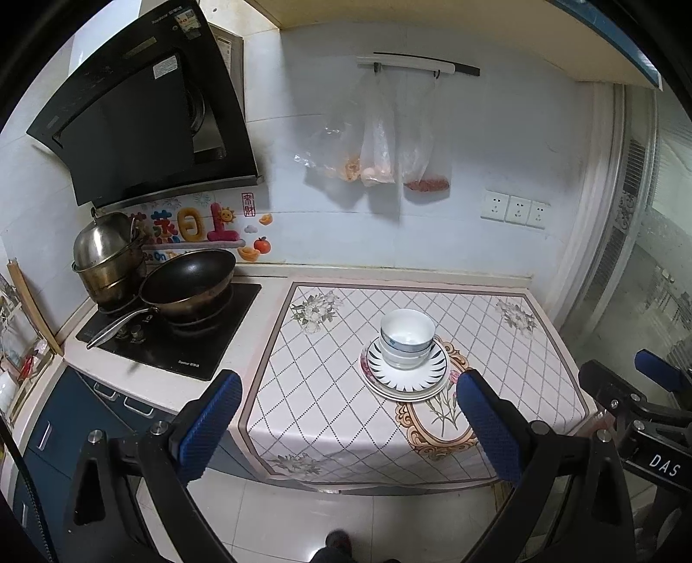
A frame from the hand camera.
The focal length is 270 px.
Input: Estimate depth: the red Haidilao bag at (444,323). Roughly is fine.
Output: Not in this picture.
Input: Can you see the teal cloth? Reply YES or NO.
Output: NO.
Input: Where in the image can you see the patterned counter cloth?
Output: (325,390)
